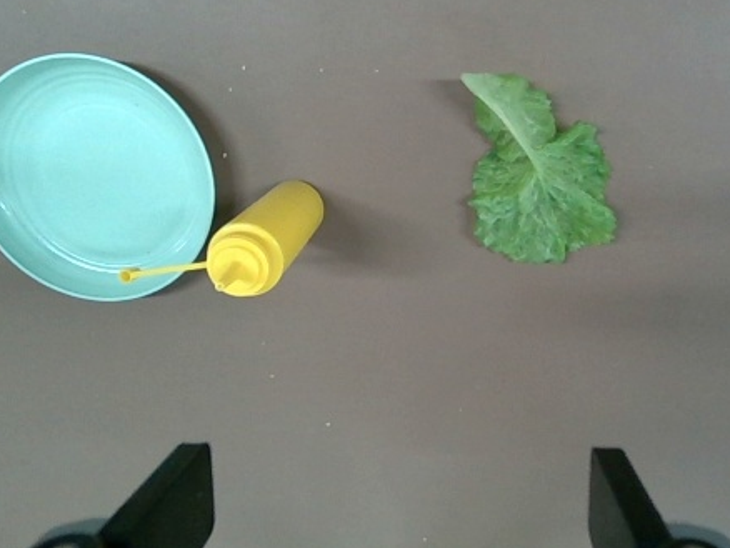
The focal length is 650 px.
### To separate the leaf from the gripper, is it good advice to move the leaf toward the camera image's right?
yes

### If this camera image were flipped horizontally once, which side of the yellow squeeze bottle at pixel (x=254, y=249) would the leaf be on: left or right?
left

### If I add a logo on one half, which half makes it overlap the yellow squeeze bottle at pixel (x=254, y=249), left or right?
left

